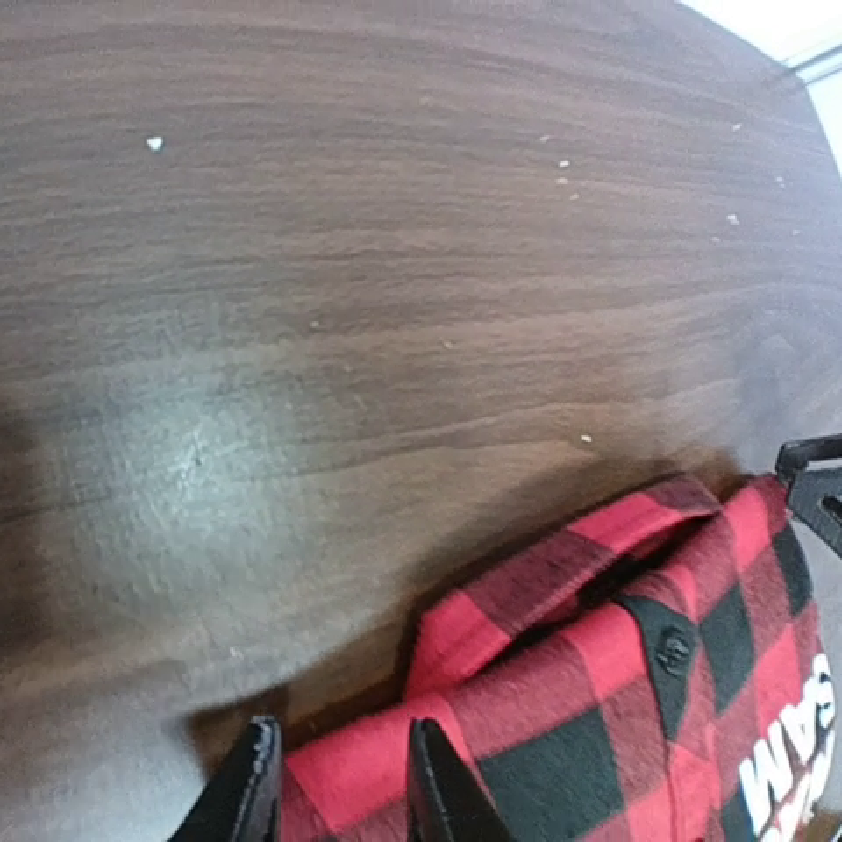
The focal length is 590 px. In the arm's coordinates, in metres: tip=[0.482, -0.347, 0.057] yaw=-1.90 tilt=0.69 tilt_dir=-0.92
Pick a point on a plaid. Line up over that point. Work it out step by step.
Plaid: at (663, 711)
Going straight down, the gripper lands at: (267, 683)
Gap right in the image ≈ 0.107 m
Gap up in the image ≈ -0.019 m
Image right, in the arm's axes = (cos(yaw), sin(yaw)) = (cos(-1.90), sin(-1.90)) = (-0.323, -0.946)
Image up, in the arm's axes = (-sin(yaw), cos(yaw)) = (0.946, -0.323)
Move = gap right × image right + gap up × image up = 0.107 × (-0.323, -0.946) + (-0.019) × (0.946, -0.323) = (-0.053, -0.095) m
New position = tip + move = (0.482, -0.347) + (-0.053, -0.095) = (0.429, -0.442) m
Distance to move = √((-0.053)² + (-0.095)²) = 0.109 m
Already lined up (within 0.02 m)? 0.109 ≥ 0.02, so no
